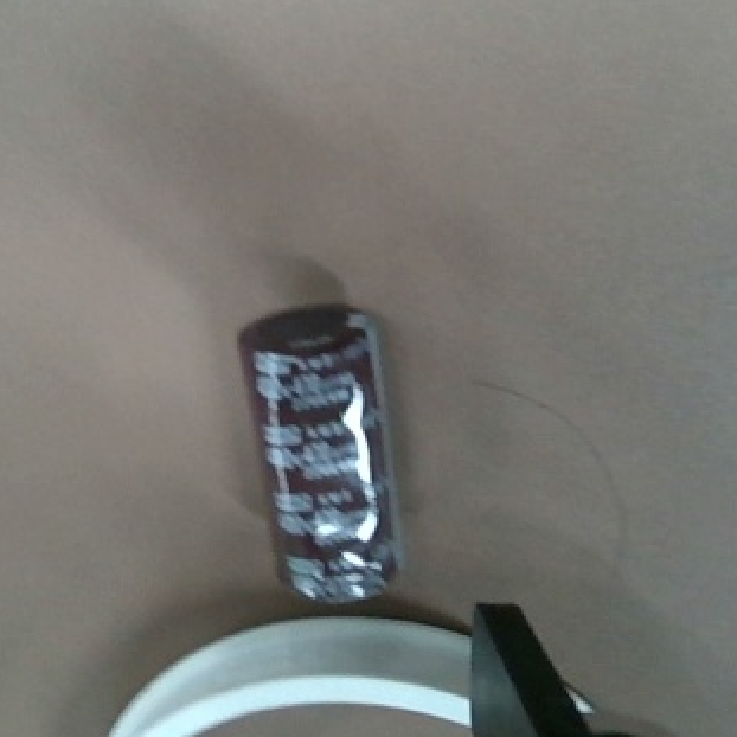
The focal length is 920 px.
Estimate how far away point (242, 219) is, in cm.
21.0
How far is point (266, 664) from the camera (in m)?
0.23
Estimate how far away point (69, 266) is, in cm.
21.9
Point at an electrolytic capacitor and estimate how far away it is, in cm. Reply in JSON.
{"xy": [318, 453], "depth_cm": 19.7}
